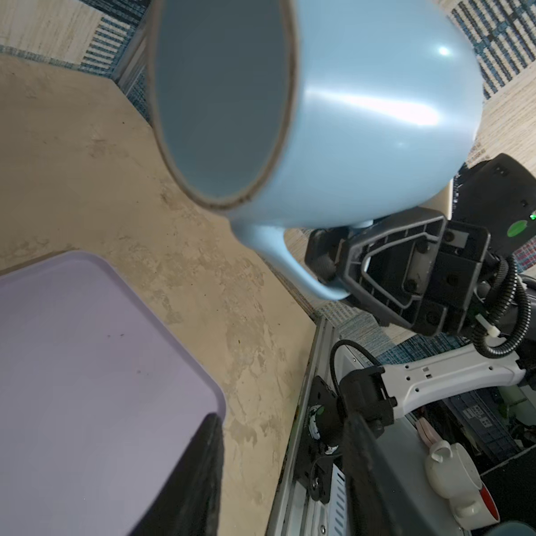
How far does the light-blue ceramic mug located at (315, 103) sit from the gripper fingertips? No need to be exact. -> approx 9 cm
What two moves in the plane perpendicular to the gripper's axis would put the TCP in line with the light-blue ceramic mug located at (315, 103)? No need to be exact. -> right 1 cm / up 9 cm
